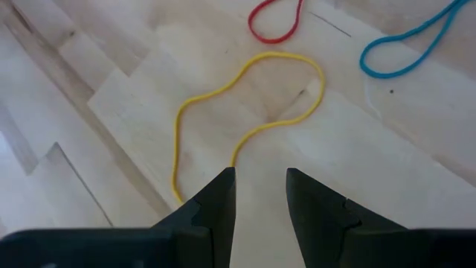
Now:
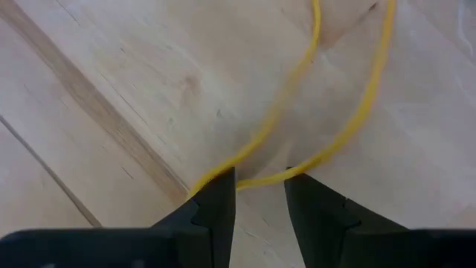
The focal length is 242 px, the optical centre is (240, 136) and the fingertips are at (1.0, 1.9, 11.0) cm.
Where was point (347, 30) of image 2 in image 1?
[284, 110]
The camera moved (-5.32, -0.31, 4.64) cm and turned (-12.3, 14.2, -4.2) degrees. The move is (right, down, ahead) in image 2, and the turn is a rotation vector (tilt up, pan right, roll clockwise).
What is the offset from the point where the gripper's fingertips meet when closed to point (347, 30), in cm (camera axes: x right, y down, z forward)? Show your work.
In image 1: (284, 110)
Lens distortion: small
With the camera's turn undone = (284, 110) rotated by (12.3, -14.2, 4.2) degrees = (228, 57)
Shift in x = 228 − 347 = -119 px
Pixels from centre = 228 − 240 = -12 px
Depth = (focal length × move right − pixels from centre × move ahead) ÷ shift = (242 × (-5.32) − (-12) × 4.64) ÷ (-119) = (-1287.44 − (-55.68)) ÷ (-119) = -1231.76 ÷ (-119) = 10.4 cm
Right of the camera = (x − centre x) × depth ÷ focal length = (347 − 240) × 10.4 ÷ 242 = 4.6 cm
Down from the camera = (y − centre y) × depth ÷ focal length = (30 − 136) × 10.4 ÷ 242 = -4.6 cm
Offset = (right, down, depth) − fingertips = (4.6, -4.6, 10.4) − (1.0, 1.9, 11.0) = (3.6, -6.5, -0.6) cm
Would the fingertips close on that exact spot? no
